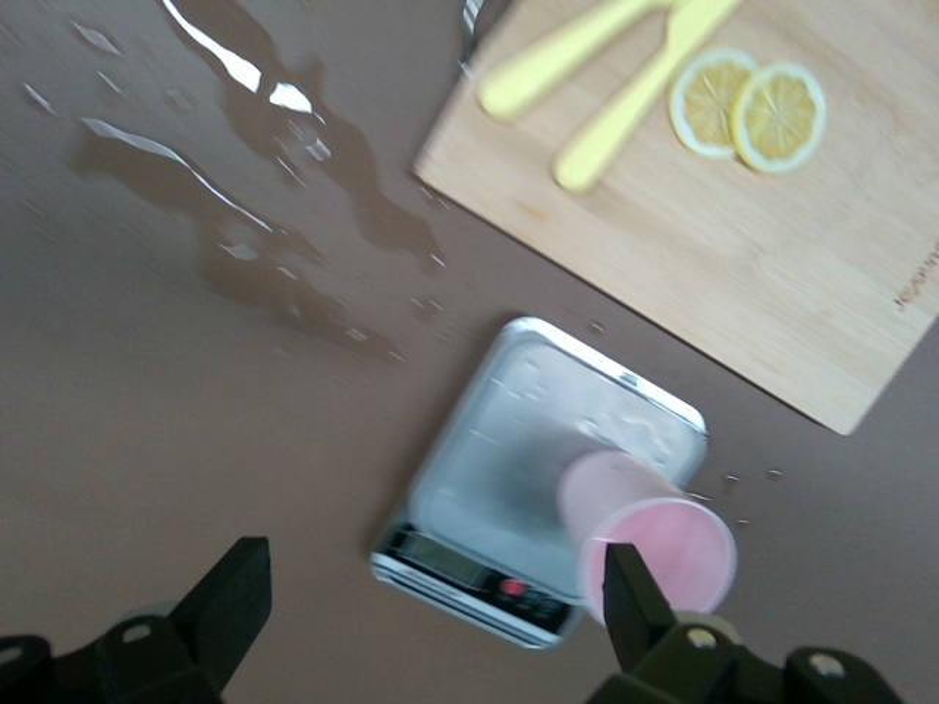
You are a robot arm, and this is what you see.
The left/right gap between the gripper fingers and the scale at pixel (499, 439) measures 25 millimetres to the right.
In the pointing direction, the distance still to close between the jaws and the scale at pixel (499, 439) is 180 millimetres.
